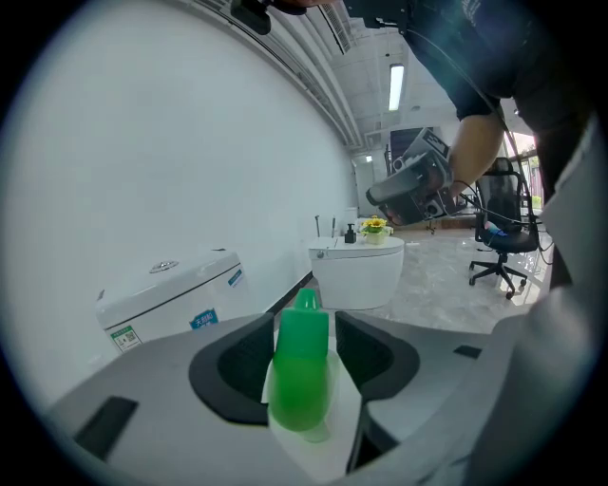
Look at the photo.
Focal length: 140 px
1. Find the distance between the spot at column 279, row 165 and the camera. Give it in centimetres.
114.6 cm
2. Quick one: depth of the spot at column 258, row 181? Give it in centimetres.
95.6 cm
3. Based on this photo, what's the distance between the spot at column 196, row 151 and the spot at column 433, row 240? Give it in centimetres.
348.4 cm
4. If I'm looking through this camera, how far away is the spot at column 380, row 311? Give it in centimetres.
104.2 cm
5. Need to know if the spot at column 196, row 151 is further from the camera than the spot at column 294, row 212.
nope
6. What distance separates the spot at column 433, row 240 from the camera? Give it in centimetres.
219.6 cm
